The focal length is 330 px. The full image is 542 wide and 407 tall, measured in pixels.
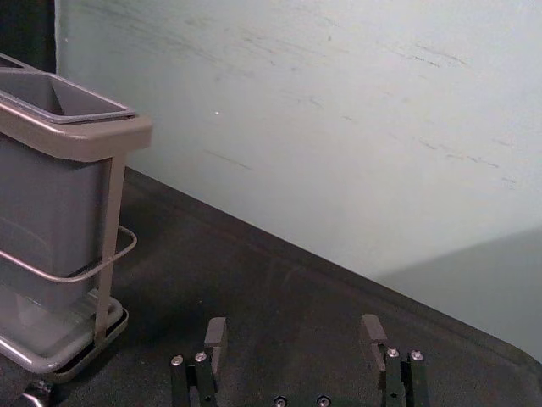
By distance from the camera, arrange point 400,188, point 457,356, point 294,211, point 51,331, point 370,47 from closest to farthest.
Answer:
point 51,331 → point 457,356 → point 370,47 → point 400,188 → point 294,211

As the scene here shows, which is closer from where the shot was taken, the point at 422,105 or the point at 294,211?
the point at 422,105

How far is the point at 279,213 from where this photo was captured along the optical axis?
775 mm

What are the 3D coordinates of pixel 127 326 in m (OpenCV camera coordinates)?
(-0.111, 0.094, 0.257)

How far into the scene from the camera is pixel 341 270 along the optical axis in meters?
0.407

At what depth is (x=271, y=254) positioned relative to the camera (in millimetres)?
393

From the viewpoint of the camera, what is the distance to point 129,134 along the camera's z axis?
0.164m

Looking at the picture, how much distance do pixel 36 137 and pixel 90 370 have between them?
16.1 centimetres

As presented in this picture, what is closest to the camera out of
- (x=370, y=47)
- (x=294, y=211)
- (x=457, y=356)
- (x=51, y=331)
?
(x=51, y=331)

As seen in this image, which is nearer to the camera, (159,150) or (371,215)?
(371,215)

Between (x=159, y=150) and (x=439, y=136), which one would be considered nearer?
(x=439, y=136)

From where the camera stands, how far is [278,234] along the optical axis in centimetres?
79.6

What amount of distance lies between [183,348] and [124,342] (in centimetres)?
4.3

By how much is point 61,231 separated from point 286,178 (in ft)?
1.931

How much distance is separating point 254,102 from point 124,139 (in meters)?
0.565

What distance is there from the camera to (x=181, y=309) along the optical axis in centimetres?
28.7

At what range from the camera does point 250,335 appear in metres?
0.285

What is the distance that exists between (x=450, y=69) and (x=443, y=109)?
6.8 centimetres

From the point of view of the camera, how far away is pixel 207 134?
0.758 metres

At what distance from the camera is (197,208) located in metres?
0.432

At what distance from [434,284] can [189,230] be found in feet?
1.904

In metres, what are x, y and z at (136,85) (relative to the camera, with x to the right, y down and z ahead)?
(-0.310, -0.276, 0.769)

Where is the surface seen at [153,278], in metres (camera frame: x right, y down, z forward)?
(-0.108, 0.069, 0.308)
